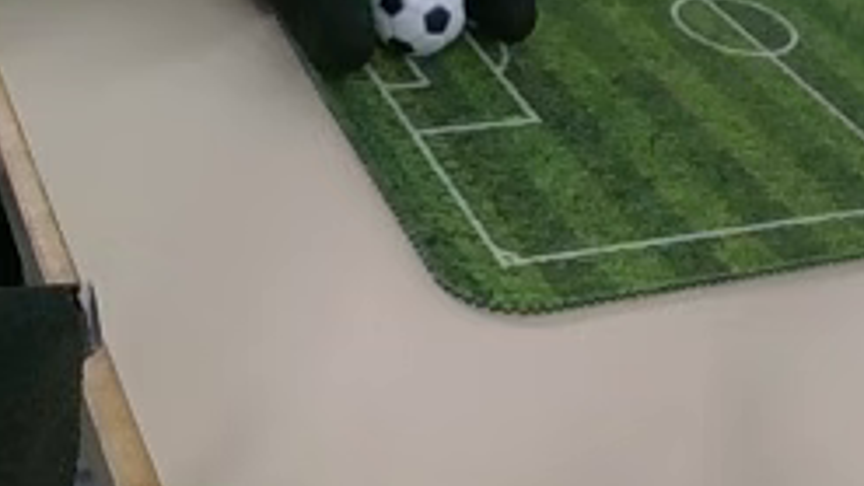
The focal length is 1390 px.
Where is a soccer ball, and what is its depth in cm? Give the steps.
Position in the image: (414, 1)
Edge pixels: (372, 6), (463, 6)
Apparent size = 463 - 372 = 91 px
Real size ≈ 2.2 cm
Depth = focal length * real size / apparent size = 1390 * 2.2 / 91 = 33.6 cm
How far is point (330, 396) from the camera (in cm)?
23.1
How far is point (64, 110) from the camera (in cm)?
29.7
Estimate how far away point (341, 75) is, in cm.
32.3
